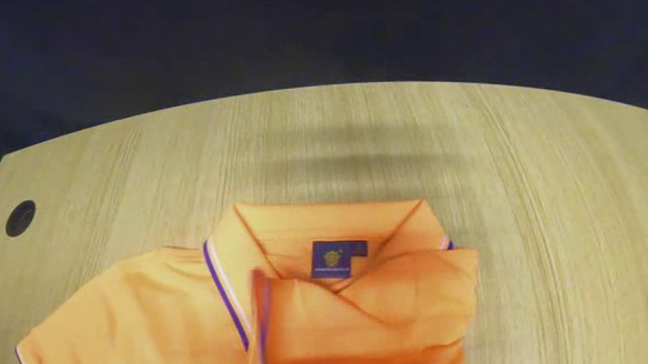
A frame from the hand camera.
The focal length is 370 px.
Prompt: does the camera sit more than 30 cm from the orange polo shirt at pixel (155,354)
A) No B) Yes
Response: A

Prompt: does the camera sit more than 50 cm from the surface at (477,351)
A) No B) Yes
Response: A

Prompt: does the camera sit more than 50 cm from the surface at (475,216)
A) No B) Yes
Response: A

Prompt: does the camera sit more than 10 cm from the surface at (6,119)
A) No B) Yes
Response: B

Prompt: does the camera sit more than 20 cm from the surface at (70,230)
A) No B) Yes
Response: B

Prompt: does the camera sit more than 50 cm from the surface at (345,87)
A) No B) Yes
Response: A

